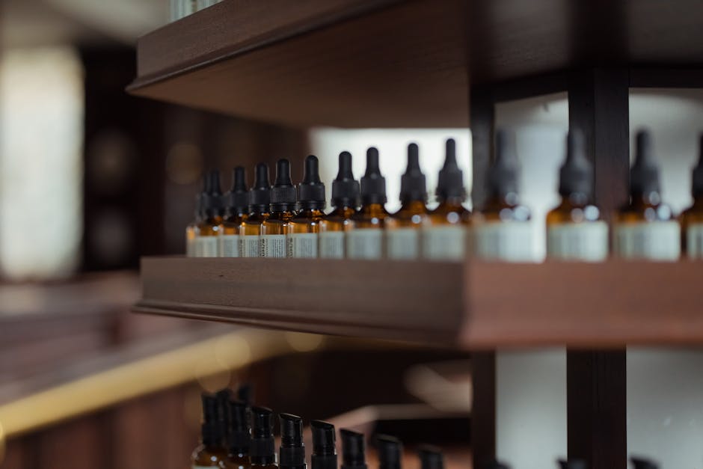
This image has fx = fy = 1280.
- Would you mind estimating how wide the amber glass bottle at pixel (576, 211) is, in inches?
= 1.3
- Looking at the black dropper cap at pixel (576, 167), how wide is it, in inches?
= 0.8
- Measure longest side of the white label at pixel (648, 240). Answer in inches.
= 1.7
- Quick one: depth of the amber glass bottle at pixel (576, 211), in inches?
= 33.0
- What's the z-distance of the white label at pixel (648, 240) from the camera, in inches?
= 32.9
